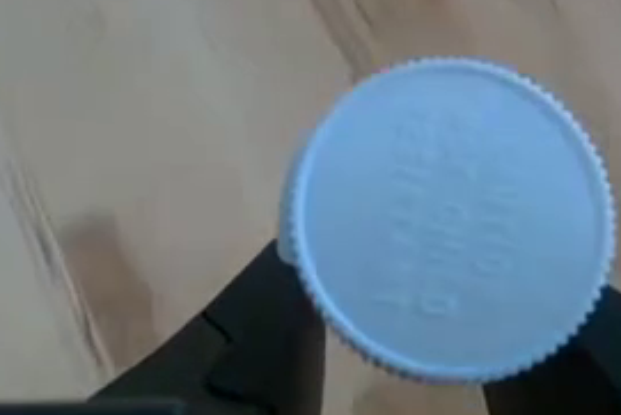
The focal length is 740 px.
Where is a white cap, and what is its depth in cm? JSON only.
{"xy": [445, 202], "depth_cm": 6.0}
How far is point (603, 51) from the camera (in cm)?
20.4
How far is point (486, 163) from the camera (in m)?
0.061
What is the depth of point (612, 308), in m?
0.075
